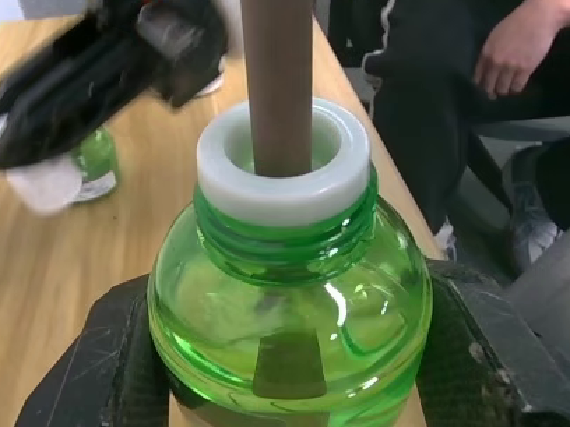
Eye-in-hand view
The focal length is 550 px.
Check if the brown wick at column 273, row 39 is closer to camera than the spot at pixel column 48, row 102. yes
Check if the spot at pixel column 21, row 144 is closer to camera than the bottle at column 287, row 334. no
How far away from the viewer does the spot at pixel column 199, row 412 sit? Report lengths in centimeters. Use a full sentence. From the viewpoint of this photo, the spot at pixel column 199, row 412 is 7.5 cm away.
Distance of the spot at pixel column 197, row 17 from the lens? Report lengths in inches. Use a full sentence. The distance from the camera to the spot at pixel column 197, row 17 is 7.4 in.
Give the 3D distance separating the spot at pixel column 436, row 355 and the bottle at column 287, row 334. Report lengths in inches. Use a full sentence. From the spot at pixel column 436, row 355 to the bottle at column 287, row 334 it is 1.0 in.
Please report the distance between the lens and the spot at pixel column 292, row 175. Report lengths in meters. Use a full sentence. The depth of the spot at pixel column 292, row 175 is 0.069 m.
